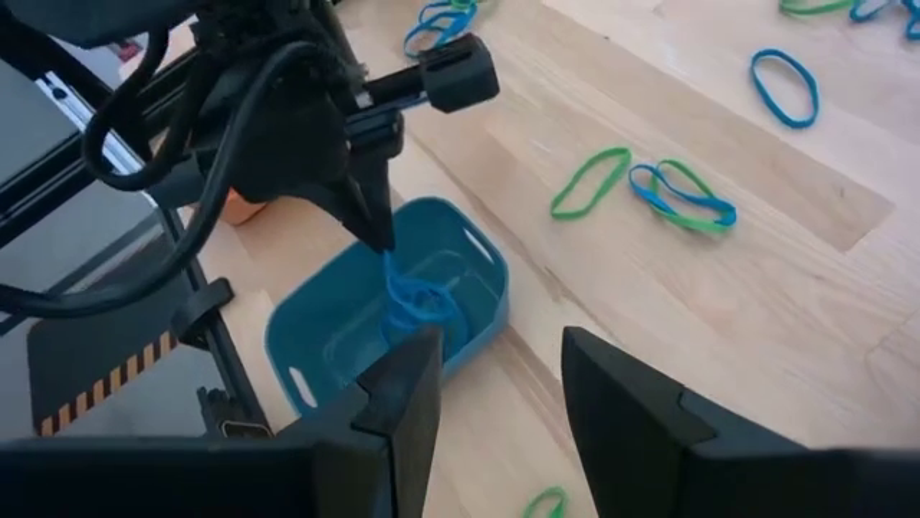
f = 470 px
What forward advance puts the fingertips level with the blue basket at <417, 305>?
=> Around 20.7 cm.
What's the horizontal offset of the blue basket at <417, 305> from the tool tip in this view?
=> 4.2 cm left.
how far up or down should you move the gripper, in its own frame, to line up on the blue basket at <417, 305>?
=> 9.2 cm down.
